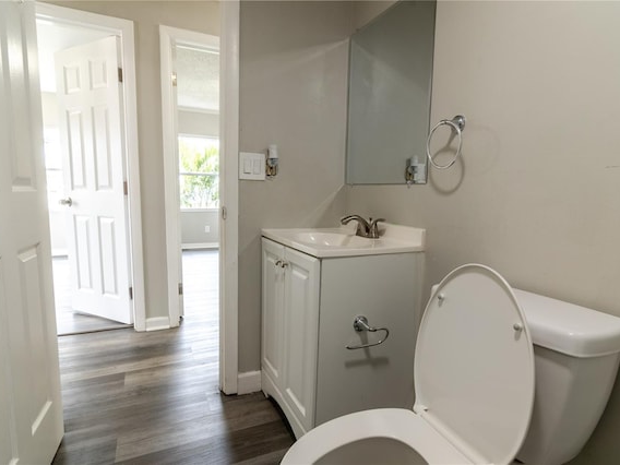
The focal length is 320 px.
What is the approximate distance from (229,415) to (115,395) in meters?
0.63

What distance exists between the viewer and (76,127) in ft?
8.23

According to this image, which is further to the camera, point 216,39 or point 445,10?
point 216,39

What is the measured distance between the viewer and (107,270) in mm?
2551

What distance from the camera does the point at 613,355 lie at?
688 millimetres

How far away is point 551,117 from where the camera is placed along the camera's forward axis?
2.94 feet

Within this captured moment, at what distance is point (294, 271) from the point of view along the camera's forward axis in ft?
4.38

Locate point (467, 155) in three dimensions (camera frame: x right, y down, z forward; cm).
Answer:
(57, -28, 115)

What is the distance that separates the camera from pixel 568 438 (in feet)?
2.26

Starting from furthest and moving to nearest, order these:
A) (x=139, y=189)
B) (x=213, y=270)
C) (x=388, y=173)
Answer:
(x=213, y=270)
(x=139, y=189)
(x=388, y=173)

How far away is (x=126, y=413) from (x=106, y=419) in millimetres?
79

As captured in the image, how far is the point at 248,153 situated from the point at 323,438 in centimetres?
126

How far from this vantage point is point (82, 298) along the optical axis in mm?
2708

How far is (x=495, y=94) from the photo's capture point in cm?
105

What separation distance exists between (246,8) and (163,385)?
197 cm

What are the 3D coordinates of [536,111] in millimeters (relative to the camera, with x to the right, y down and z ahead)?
(662, -352, 934)

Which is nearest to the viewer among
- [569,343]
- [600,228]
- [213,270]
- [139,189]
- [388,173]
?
[569,343]

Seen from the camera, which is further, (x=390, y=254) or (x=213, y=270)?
(x=213, y=270)

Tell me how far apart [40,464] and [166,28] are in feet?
8.10

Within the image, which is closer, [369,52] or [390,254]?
[390,254]

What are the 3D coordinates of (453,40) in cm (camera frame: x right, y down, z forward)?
(54, -72, 121)

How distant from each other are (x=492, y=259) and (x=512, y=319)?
401 mm

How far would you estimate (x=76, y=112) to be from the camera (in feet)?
8.18
